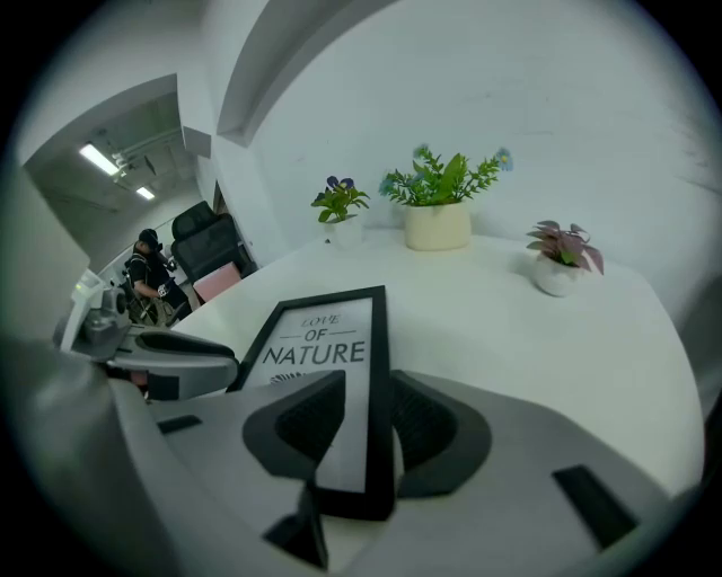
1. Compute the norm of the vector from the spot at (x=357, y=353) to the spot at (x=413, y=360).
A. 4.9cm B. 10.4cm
A
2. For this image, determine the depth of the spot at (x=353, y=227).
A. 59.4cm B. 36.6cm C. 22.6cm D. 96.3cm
B
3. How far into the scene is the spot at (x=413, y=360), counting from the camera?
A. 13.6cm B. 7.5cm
A
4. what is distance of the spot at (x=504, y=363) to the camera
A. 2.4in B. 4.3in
B
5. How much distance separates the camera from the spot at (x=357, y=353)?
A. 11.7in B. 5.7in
B
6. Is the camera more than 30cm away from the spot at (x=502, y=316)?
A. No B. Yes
A
